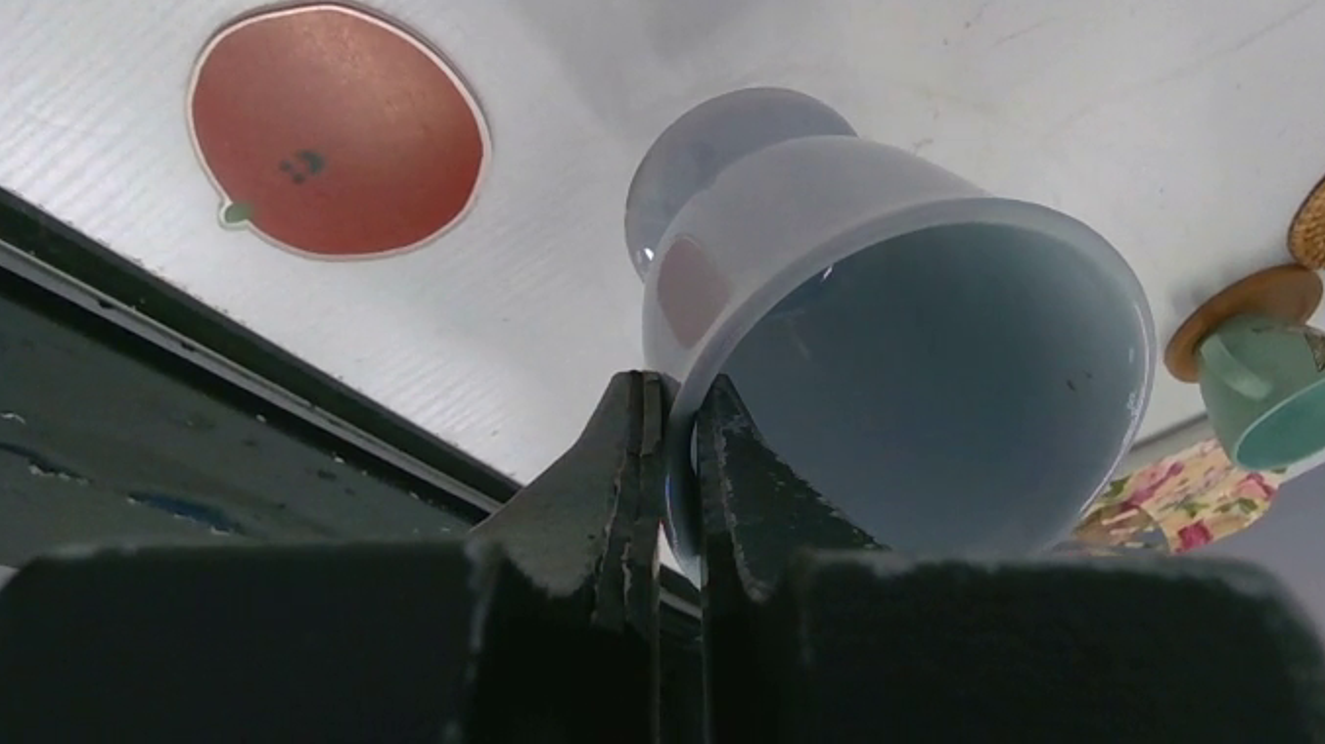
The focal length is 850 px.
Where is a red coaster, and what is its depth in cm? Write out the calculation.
Location: (337, 128)
Edges: (198, 155), (477, 104)
Span in pixels = √((477 - 198)² + (155 - 104)²) = 284 px
Physical span ≈ 7.9 cm
Distance = focal length × physical span / span in pixels = 850 × 7.9 / 284 = 23.6 cm
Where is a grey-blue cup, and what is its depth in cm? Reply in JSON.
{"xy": [918, 333], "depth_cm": 18.8}
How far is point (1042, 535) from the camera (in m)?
0.159
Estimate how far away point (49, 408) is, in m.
0.288
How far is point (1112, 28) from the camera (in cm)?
30.1
